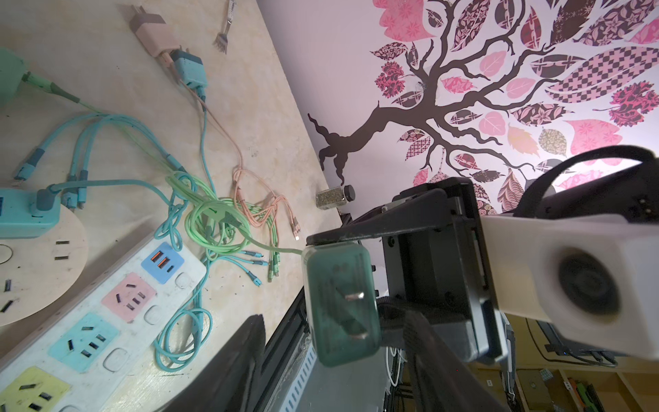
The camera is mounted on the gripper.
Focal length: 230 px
### how far is the white power strip in front of gripper along the direction its pointing
Roughly is fine.
8 cm

### Should the end effector go left or right so it's aligned with the white power strip?
Left

